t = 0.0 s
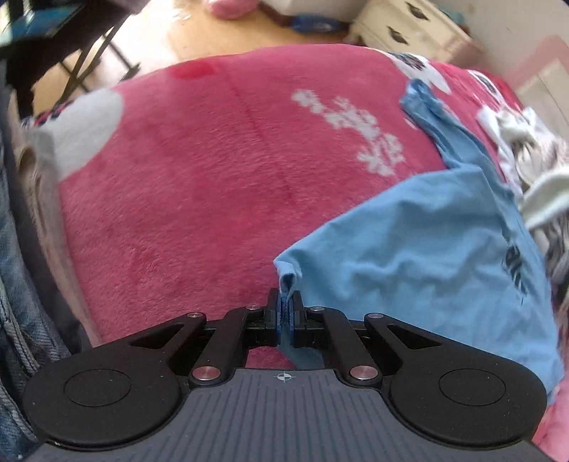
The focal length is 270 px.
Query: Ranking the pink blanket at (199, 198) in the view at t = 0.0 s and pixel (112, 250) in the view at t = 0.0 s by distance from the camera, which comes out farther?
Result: the pink blanket at (199, 198) in the view at t = 0.0 s
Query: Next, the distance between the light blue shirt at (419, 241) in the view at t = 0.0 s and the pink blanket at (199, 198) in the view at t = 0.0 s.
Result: 7.6 in
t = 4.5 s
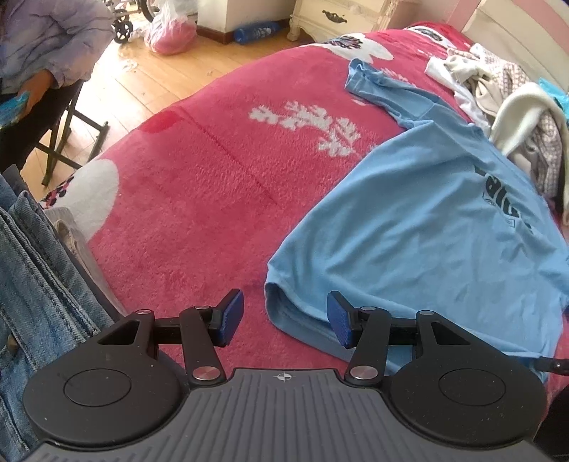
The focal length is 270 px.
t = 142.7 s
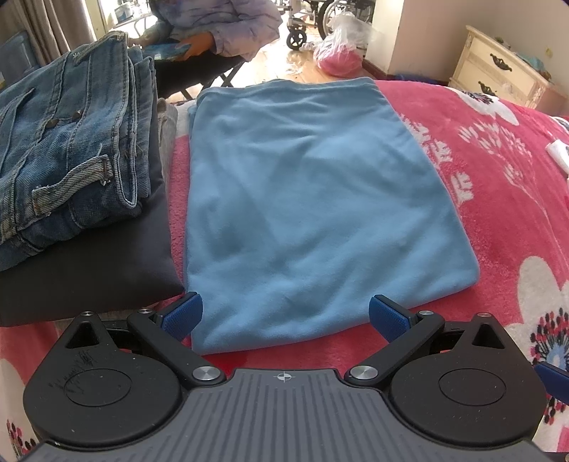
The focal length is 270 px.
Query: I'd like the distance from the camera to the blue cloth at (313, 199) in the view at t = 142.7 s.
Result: 8.8 in
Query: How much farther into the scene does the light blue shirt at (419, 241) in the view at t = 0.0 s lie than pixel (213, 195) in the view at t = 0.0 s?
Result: 1.9 in
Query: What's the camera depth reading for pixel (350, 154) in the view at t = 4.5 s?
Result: 11.4 in
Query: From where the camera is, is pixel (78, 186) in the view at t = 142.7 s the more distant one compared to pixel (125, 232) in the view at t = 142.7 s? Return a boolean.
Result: false
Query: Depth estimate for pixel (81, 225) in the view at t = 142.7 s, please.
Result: 4.3 in
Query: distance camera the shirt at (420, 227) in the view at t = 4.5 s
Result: 10.5 in
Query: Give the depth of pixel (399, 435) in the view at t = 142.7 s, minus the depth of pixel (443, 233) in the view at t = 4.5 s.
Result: -9.3 in
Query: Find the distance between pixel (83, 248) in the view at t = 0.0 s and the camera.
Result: 5.4 in
